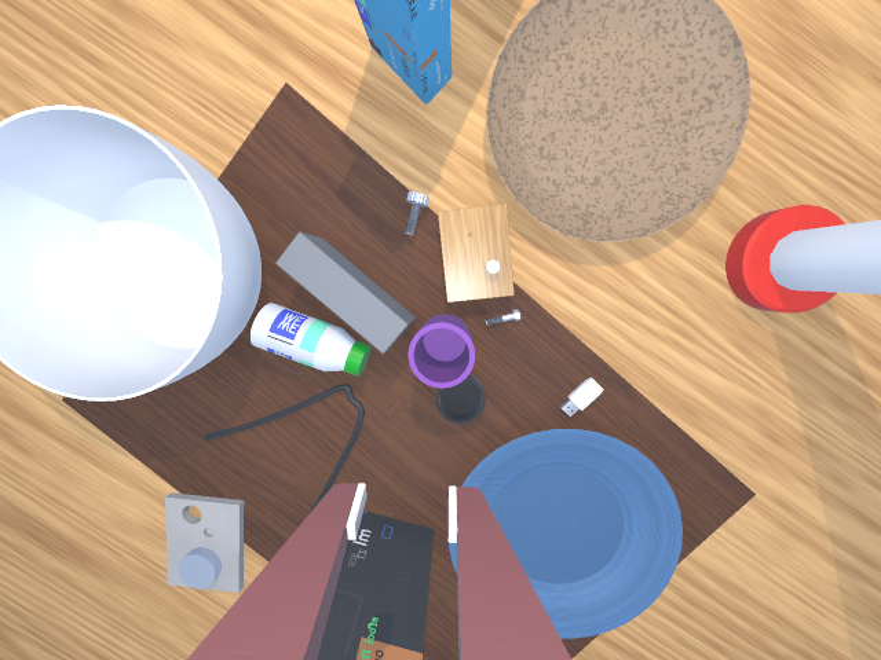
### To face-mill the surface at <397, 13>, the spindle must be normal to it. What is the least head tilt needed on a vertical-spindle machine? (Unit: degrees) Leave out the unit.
90

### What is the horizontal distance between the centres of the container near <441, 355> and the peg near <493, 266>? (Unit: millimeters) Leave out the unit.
79

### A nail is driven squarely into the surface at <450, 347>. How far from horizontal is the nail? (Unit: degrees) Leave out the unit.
90

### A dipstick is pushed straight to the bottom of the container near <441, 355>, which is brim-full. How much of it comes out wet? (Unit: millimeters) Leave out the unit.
71

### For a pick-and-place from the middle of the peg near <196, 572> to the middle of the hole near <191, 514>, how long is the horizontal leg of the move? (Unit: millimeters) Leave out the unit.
57

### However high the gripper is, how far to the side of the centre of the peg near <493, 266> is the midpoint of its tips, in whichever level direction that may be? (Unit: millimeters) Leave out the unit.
86

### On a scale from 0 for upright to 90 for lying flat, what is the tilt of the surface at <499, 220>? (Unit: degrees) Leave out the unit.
90

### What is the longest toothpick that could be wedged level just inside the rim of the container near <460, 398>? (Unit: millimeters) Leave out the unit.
40

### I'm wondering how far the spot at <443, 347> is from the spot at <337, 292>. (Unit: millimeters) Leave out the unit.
111

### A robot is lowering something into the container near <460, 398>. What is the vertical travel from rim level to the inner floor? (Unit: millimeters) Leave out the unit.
16

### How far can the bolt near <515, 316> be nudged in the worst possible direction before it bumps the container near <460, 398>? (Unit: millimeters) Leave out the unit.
49

